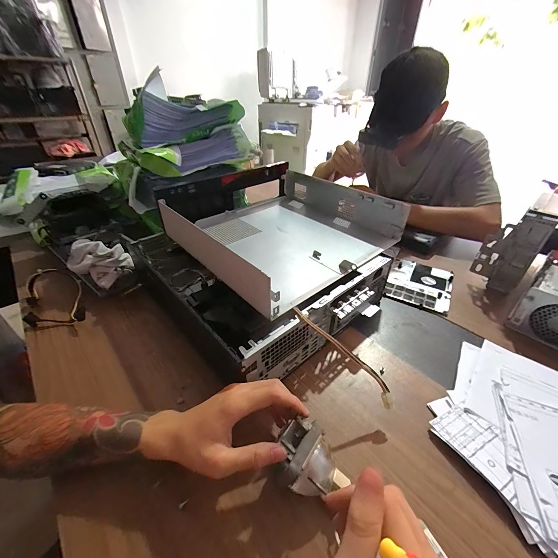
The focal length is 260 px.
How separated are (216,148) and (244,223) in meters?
0.236

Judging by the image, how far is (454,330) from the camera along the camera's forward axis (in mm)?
465

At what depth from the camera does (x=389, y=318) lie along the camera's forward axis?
1.604 feet

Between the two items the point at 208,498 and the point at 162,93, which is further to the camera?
the point at 162,93

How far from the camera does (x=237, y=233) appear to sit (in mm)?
594

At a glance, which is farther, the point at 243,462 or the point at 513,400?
the point at 513,400

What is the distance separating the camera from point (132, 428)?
10.92 inches

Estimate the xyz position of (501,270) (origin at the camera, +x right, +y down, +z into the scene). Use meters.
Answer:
(0.453, -0.018, 0.540)

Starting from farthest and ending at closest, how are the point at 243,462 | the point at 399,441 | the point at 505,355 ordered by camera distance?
the point at 505,355 → the point at 399,441 → the point at 243,462

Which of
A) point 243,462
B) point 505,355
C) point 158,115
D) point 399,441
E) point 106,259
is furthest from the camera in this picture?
point 158,115

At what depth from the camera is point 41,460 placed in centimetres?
27.3

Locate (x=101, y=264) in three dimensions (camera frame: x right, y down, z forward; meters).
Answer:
(-0.349, -0.028, 0.521)

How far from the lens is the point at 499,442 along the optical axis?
0.998 feet

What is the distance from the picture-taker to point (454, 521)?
0.852 ft

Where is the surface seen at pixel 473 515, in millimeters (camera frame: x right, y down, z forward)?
(192, 234, 262)

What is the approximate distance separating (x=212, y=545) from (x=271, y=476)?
7.6 centimetres

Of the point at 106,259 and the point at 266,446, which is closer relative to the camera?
the point at 266,446

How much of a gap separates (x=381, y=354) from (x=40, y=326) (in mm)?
600

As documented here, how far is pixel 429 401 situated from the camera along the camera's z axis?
1.177 feet

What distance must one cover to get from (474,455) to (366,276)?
0.823 ft

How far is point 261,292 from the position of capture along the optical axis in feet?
1.066

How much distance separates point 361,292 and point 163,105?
2.066 ft

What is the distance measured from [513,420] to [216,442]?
35.2 cm
